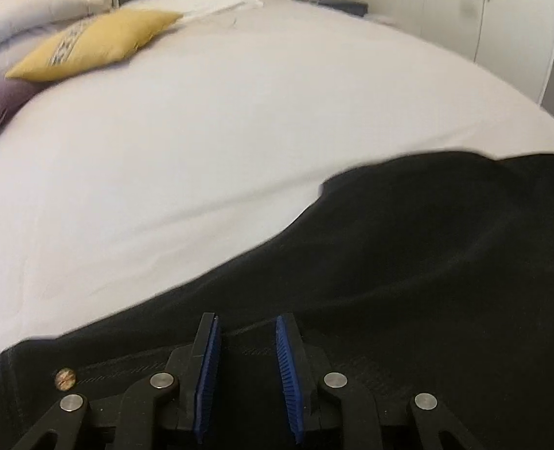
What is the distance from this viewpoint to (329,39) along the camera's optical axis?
0.604m

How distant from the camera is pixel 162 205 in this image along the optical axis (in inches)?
9.45

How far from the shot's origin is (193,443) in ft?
0.196

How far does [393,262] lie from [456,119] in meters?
0.285

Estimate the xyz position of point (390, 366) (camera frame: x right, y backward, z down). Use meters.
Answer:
(0.056, -0.128, 0.066)

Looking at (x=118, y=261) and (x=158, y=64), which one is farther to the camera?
(x=158, y=64)

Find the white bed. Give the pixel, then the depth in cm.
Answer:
(183,138), 31.3 cm

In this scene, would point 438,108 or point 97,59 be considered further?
point 97,59

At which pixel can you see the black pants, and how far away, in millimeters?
[426,248], 176 millimeters

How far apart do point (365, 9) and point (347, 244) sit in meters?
2.215

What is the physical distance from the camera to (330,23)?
0.773m

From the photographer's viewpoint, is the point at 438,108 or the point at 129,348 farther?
the point at 438,108

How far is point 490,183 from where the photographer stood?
0.222m

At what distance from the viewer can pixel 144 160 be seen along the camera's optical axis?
289mm

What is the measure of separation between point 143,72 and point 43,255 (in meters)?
0.468

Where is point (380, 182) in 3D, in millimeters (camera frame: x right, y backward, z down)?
(76, -217, -33)

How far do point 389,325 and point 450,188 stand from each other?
134 millimetres

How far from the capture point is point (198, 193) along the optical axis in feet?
0.808

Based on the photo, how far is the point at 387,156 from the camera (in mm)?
274
